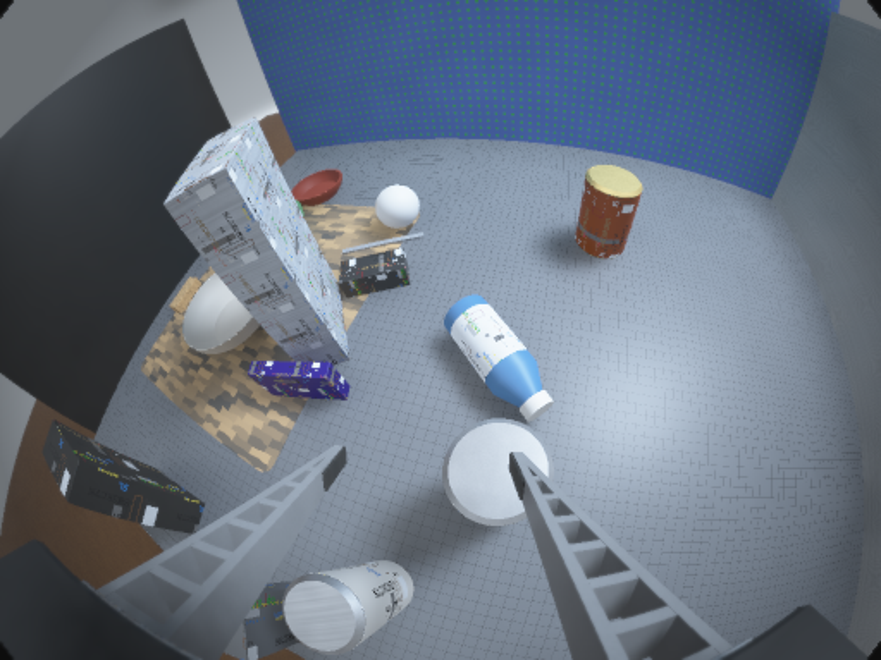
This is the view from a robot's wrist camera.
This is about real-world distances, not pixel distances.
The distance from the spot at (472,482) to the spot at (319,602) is 5 inches.
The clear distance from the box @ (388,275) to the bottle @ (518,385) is 4 inches.
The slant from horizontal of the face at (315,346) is 90°.
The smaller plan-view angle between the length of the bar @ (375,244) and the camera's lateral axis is 7°.
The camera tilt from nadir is 35°.
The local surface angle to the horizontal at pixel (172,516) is 90°.
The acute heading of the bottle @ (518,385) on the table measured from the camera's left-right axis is 61°.
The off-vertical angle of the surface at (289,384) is 2°.
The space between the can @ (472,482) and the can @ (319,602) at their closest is 3 inches.
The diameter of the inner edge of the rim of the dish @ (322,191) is 4 inches.
